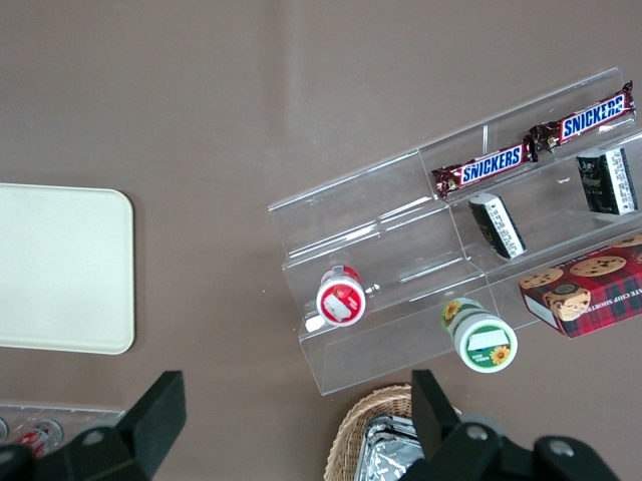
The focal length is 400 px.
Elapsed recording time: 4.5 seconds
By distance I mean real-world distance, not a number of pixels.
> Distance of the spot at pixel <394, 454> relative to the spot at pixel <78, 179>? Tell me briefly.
Straight line: 60.2 cm.
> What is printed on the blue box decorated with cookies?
The box is red plaid, not blue.
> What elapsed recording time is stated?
The stated elapsed recording time is 4.5 seconds.
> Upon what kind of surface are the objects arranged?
A plain, smooth brownish-grey surface
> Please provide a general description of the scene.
A clear tiered display rack holds wrapped candy bars, small black and white packages, and containers with round lids, with a red plaid cookie box at its right edge. A pale rectangular board with rounded corners lies to the left, and a wicker basket holding a silvery package sits below the rack. Black gripper parts are visible along the bottom of the view.
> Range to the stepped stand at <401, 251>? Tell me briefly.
Around 58.3 cm.
